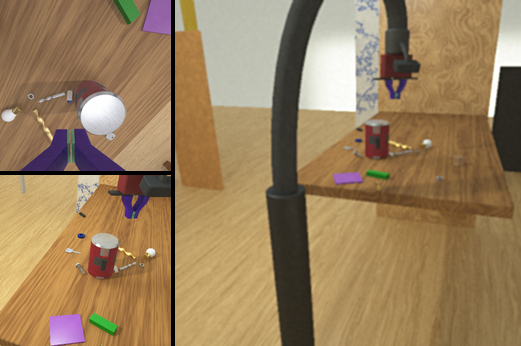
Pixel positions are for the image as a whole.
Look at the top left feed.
Q: Is the arm lined up on the plug located at 69,96, give or take 4.5 centimeters?
(A) No (B) Yes
A: (B)
Q: Horizontally speaking, is the can located at 98,108 right of the tool tip?
(A) No (B) Yes
A: (B)
Q: Is the bulb positioned to the left or right of the gripper in this frame?
(A) left (B) right
A: (A)
Q: How far away along the pointing direction is the bulb from the gripper fingertips?
(A) 29 centimeters (B) 11 centimeters (C) 21 centimeters (D) 15 centimeters
A: (D)
Q: How far forward of the tool tip is the plug located at 69,96, along the tool axis?
(A) 17 centimeters (B) 9 centimeters
A: (A)
